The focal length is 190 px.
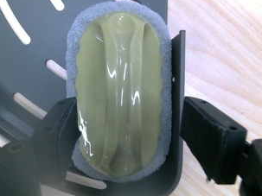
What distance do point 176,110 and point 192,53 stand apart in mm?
61

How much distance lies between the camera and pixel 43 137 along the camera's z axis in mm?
67

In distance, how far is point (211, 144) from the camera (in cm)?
7.9

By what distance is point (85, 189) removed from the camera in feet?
0.450

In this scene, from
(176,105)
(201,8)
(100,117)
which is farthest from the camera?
(201,8)

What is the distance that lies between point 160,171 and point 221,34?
129 millimetres

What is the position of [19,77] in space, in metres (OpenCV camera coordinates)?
(-0.096, -0.018, 0.153)

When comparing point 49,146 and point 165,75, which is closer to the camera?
point 49,146

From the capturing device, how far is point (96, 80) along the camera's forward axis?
0.336ft

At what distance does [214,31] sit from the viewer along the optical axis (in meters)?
0.172

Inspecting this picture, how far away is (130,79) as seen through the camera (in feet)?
0.323

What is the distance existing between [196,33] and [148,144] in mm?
106

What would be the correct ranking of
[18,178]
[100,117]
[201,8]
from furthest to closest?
[201,8] > [100,117] > [18,178]

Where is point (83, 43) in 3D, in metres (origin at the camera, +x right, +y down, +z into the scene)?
(-0.028, -0.032, 0.107)

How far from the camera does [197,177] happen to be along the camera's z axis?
180 mm

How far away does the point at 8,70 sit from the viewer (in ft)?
0.496

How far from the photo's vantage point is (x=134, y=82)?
0.327 ft

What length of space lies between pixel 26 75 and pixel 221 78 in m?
0.172

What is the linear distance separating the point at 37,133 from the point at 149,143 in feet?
0.278

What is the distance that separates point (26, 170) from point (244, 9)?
0.203 meters

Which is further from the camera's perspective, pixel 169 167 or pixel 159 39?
pixel 169 167

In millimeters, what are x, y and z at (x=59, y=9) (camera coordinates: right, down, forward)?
(-61, -75, 153)

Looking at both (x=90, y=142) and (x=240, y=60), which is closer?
(x=90, y=142)
